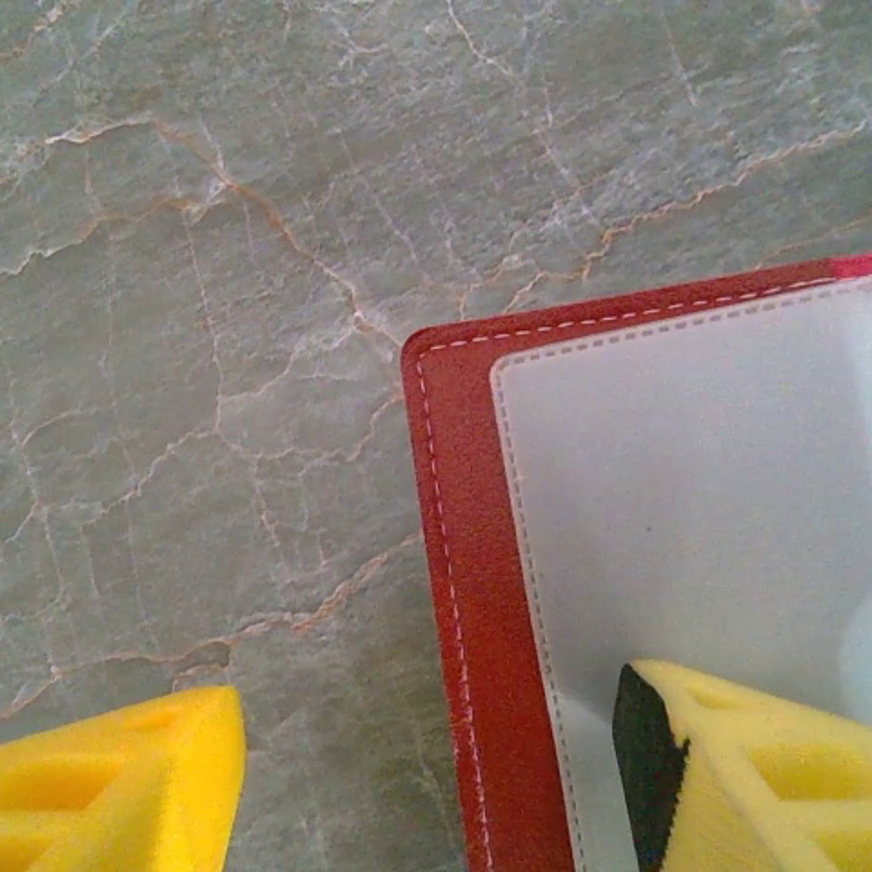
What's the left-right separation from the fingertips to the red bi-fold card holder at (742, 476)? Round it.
Right 4 centimetres
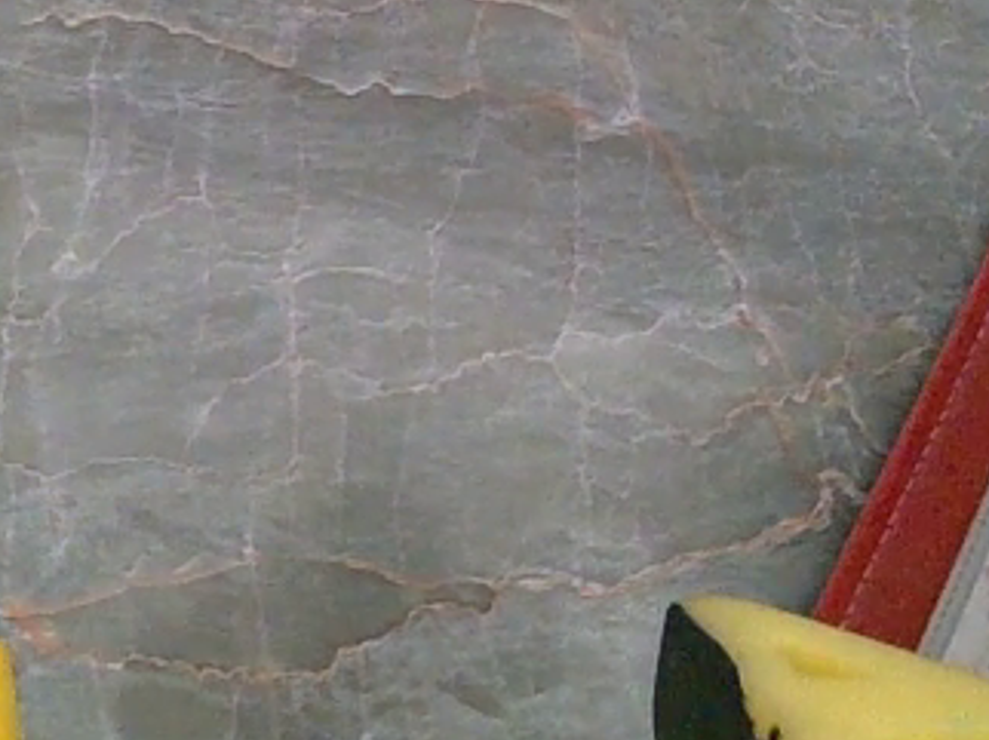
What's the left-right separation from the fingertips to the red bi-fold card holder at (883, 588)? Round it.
Right 8 centimetres
